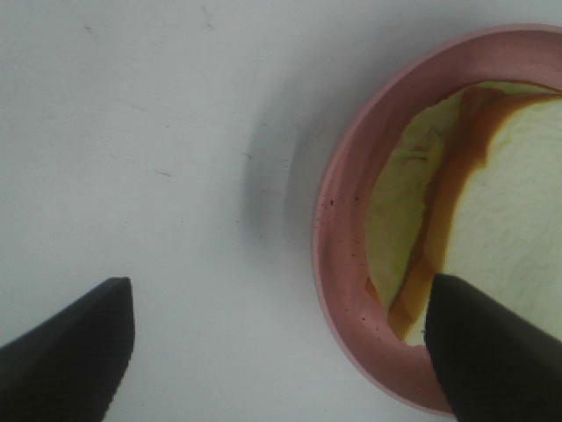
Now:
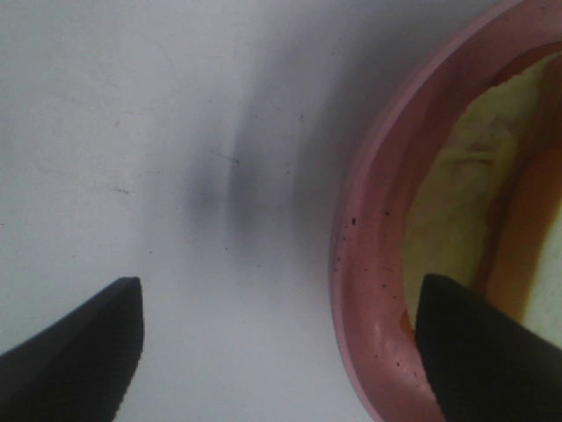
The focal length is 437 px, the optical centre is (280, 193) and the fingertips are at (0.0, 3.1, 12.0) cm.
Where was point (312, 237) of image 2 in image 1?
[301, 216]
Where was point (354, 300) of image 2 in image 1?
[331, 264]
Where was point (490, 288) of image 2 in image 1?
[424, 245]
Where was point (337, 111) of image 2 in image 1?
[323, 122]
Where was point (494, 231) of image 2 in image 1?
[429, 207]
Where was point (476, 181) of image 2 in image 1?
[416, 172]
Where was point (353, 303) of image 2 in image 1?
[330, 267]
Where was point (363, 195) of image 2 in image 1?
[339, 183]
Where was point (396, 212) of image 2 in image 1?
[363, 197]
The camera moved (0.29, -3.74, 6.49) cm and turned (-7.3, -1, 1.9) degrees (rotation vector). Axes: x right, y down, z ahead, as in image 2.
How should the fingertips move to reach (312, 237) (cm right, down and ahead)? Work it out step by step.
Match in image 1: (301, 216)
Lens distortion: small
With the camera's turn undone = (301, 216) rotated by (7.3, 1, -1.9) degrees = (309, 159)
Parallax in y = 159 − 237 = -78 px
Pixels from centre = 159 − 193 = -34 px
Depth = (focal length × move down − pixels from centre × move ahead) ÷ parallax = (437 × (-3.74) − (-34) × 6.49) ÷ (-78) = (-1634.38 − (-220.66)) ÷ (-78) = -1413.72 ÷ (-78) = 18.1 cm
Right of the camera = (x − centre x) × depth ÷ focal length = (312 − 280) × 18.1 ÷ 437 = 1.3 cm
Down from the camera = (y − centre y) × depth ÷ focal length = (237 − 193) × 18.1 ÷ 437 = 1.8 cm
From the fingertips = (right, down, depth) − fingertips = (1.3, 1.8, 18.1) − (0.0, 3.1, 12.0) = (1.3, -1.3, 6.1) cm
Would the fingertips close on that exact spot? no
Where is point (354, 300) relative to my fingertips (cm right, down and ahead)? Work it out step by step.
Match in image 1: (331, 264)
Lens distortion: small
With the camera's turn undone = (331, 264) rotated by (7.3, 1, -1.9) degrees = (339, 206)
Parallax in y = 206 − 300 = -94 px
Pixels from centre = 206 − 193 = 13 px
Depth = (focal length × move down − pixels from centre × move ahead) ÷ parallax = (437 × (-3.74) − 13 × 6.49) ÷ (-94) = (-1634.38 − 84.37) ÷ (-94) = -1718.75 ÷ (-94) = 18.3 cm
Right of the camera = (x − centre x) × depth ÷ focal length = (354 − 280) × 18.3 ÷ 437 = 3.1 cm
Down from the camera = (y − centre y) × depth ÷ focal length = (300 − 193) × 18.3 ÷ 437 = 4.5 cm
From the fingertips = (right, down, depth) − fingertips = (3.1, 4.5, 18.3) − (0.0, 3.1, 12.0) = (3.1, 1.4, 6.3) cm
Would the fingertips close on that exact spot? no
